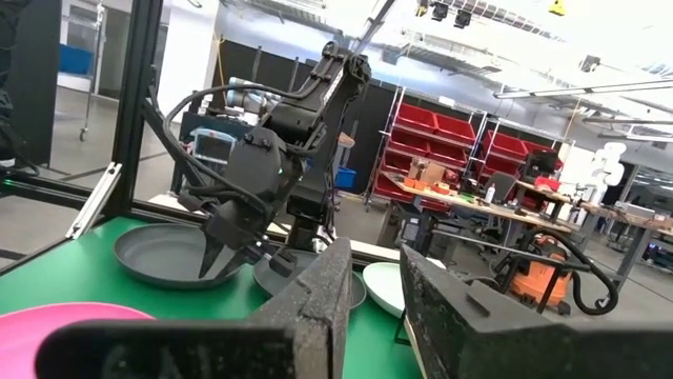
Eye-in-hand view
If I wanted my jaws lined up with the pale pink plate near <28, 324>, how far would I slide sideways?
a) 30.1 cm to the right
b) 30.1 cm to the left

b) 30.1 cm to the left

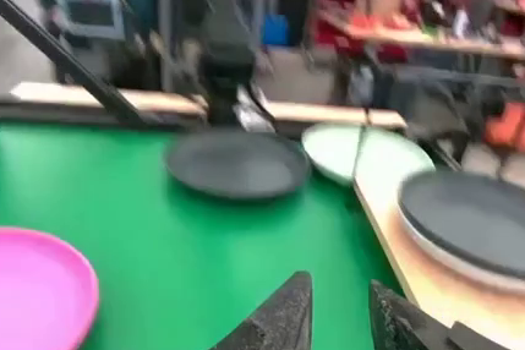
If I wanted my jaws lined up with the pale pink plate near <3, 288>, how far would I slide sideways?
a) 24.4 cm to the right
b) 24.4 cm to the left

b) 24.4 cm to the left

